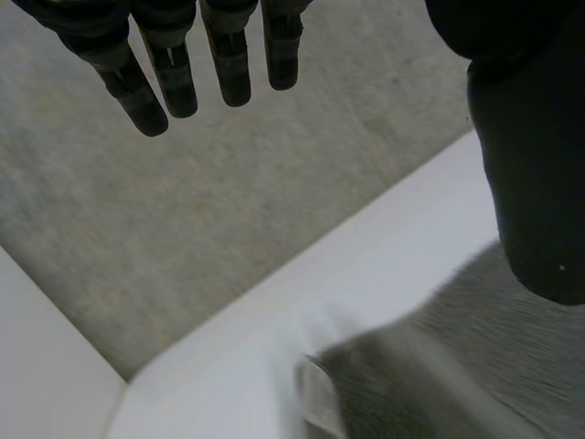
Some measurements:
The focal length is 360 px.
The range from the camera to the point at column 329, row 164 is sixty-two centimetres.
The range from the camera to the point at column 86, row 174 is fifty-five centimetres.
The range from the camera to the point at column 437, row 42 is sixty-three centimetres.
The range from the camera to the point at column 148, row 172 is fifty-six centimetres.
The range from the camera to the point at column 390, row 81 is sixty-two centimetres.
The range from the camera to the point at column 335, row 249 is fifty-five centimetres.
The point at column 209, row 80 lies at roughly fifty-six centimetres from the camera.
